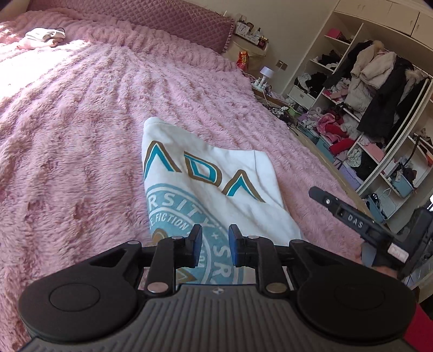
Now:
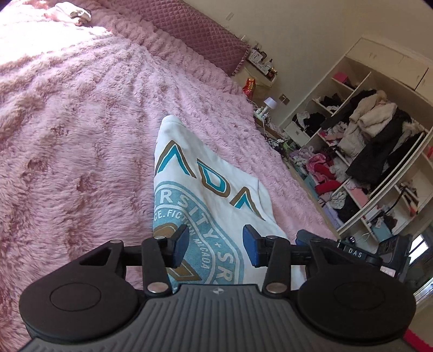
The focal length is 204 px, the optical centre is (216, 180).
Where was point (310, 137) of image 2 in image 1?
[315, 98]
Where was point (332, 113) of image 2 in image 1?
[332, 70]
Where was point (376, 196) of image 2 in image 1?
[391, 149]
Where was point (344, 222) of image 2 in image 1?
[363, 180]
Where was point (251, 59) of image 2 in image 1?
[238, 32]
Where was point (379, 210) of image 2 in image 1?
[397, 163]
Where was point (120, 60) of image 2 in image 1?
[101, 69]
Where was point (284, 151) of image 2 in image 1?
[290, 118]
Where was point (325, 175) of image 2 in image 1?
[338, 134]
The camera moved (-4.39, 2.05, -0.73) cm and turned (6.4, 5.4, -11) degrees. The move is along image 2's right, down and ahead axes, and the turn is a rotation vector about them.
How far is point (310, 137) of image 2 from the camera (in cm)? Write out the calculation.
Same point in image 1: (315, 98)
Lens distortion: too large to triangulate
Estimated depth ≈ 248.4 cm
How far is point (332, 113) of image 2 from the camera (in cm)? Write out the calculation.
Same point in image 1: (332, 70)
Lens distortion: too large to triangulate
Estimated depth ≈ 228.0 cm
